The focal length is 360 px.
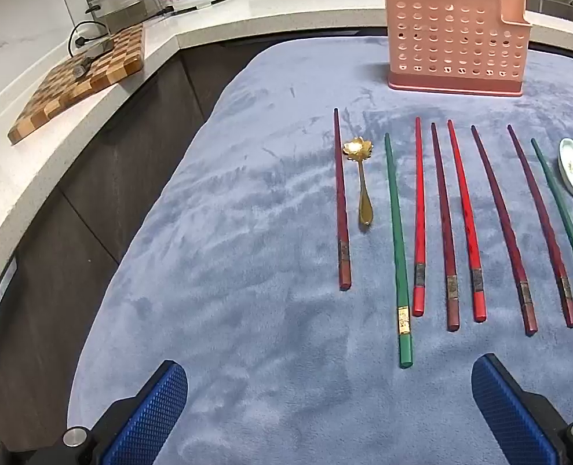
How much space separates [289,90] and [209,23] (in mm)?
364

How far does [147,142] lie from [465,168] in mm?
565

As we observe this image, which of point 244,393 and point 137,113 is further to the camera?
point 137,113

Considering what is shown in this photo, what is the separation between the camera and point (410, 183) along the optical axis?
296 mm

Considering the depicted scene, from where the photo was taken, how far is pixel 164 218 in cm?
33.7

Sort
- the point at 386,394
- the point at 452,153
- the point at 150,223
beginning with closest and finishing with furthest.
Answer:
the point at 386,394 → the point at 452,153 → the point at 150,223

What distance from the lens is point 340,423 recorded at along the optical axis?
18.4 centimetres

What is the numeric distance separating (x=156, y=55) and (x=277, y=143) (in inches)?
16.83

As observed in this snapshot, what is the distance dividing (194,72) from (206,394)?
72.8 cm

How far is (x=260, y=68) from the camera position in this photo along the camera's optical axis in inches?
21.73

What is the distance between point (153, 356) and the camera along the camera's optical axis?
23.5 cm

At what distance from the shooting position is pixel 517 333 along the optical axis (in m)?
0.191

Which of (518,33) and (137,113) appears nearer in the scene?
(518,33)

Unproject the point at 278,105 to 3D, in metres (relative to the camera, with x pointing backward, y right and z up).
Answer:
(-0.439, -0.013, 0.163)

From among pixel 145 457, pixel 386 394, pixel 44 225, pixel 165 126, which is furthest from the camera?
pixel 165 126

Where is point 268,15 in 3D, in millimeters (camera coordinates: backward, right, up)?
(-609, -46, 427)

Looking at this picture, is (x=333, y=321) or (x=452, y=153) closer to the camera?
(x=333, y=321)

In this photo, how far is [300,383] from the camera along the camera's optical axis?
20.6 cm

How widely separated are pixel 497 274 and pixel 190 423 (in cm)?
23.5

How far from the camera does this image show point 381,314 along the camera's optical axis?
224 mm

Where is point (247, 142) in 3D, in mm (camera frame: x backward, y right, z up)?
(-393, -45, 102)

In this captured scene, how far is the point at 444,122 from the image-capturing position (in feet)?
1.145

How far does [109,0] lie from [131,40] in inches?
14.96
